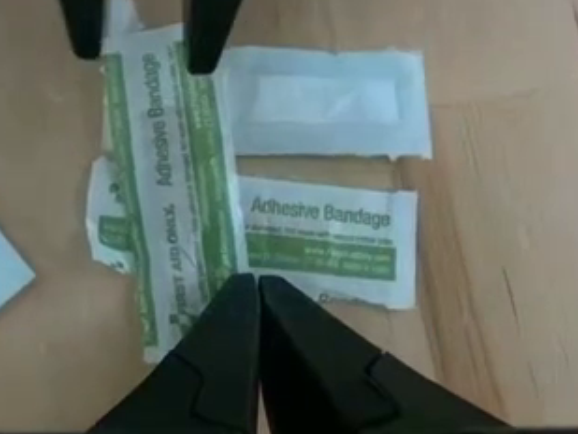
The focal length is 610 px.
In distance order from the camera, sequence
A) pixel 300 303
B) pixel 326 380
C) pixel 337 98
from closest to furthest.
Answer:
pixel 326 380, pixel 300 303, pixel 337 98

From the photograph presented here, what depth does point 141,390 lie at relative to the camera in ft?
0.21

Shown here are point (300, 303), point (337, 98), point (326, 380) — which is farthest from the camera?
point (337, 98)

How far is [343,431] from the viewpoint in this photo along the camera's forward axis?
69 mm

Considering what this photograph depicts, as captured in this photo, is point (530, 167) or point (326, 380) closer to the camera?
point (326, 380)

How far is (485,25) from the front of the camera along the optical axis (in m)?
0.12

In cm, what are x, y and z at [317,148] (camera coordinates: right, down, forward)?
(0.5, -1.3, 11.7)

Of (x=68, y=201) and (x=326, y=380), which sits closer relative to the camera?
(x=326, y=380)

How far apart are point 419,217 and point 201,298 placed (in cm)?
4.3

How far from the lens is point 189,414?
6.1 centimetres

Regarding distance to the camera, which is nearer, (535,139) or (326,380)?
(326,380)

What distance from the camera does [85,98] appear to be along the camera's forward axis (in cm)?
11.3

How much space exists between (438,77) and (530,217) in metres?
0.03

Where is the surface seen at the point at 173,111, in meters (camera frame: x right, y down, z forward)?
(-0.022, -0.020, 0.115)

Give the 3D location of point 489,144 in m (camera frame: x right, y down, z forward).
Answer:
(0.037, -0.014, 0.121)

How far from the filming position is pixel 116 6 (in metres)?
0.12

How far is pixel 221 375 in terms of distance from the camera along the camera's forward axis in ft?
0.23

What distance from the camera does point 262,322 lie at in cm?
9.2

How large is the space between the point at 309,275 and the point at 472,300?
3.0 cm

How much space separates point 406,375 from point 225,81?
0.07 m

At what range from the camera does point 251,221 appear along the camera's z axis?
0.372 ft
